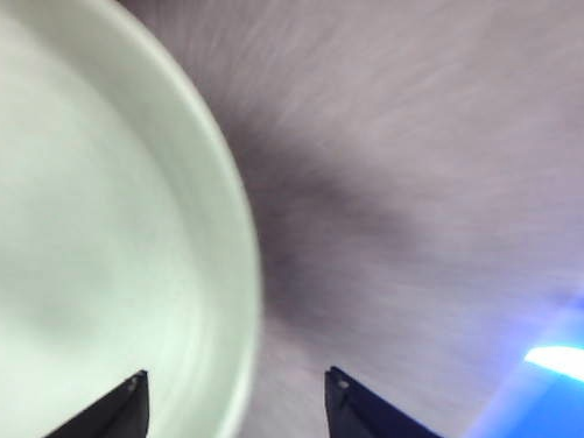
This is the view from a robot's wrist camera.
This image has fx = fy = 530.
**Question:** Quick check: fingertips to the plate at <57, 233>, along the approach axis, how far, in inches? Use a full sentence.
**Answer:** To be level with the plate at <57, 233>, the gripper must still advance 2.6 in.

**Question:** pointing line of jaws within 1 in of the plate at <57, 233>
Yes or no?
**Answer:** No

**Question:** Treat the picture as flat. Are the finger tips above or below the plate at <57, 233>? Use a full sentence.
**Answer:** The finger tips appear below the plate at <57, 233> in the picture.

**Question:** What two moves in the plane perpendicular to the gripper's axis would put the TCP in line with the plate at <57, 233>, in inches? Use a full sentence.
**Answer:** To center the plate at <57, 233> on the tool axis, the gripper moves 2.5 in to the left and 0.9 in up.

